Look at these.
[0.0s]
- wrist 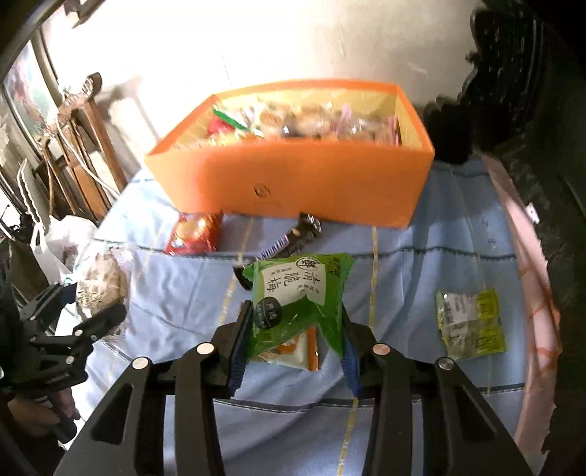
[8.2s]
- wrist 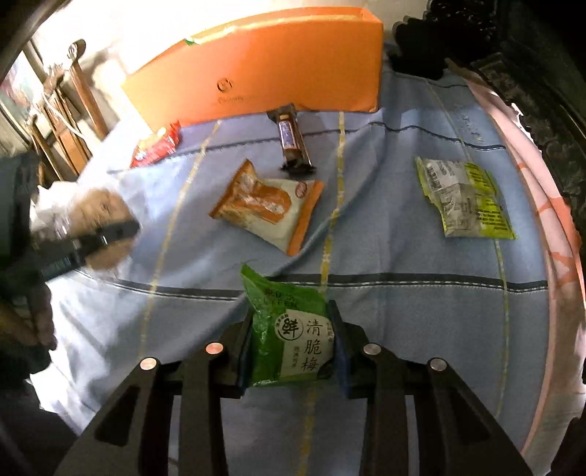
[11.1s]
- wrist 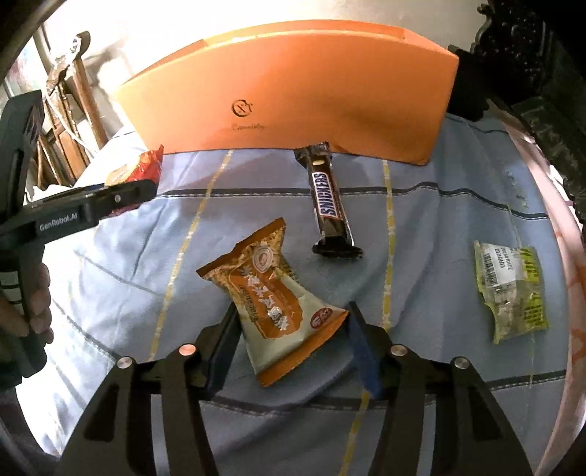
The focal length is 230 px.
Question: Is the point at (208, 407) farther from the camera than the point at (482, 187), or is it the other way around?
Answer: the point at (482, 187)

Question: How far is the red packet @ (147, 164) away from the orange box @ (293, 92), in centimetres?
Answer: 13.9 centimeters

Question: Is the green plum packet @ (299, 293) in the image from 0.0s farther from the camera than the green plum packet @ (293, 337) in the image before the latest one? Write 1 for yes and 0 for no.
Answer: 1

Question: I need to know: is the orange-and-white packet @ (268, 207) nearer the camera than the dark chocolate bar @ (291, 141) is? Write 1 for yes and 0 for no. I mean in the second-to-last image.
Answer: 1

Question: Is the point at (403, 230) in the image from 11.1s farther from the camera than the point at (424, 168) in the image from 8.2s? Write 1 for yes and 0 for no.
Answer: 0

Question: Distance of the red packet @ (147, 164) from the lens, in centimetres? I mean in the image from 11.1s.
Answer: 16.1 centimeters

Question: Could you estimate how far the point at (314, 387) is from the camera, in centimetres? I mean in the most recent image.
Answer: 9.7 centimeters

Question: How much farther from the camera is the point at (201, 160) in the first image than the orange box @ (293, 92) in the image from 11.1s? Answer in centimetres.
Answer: 7.8 centimeters

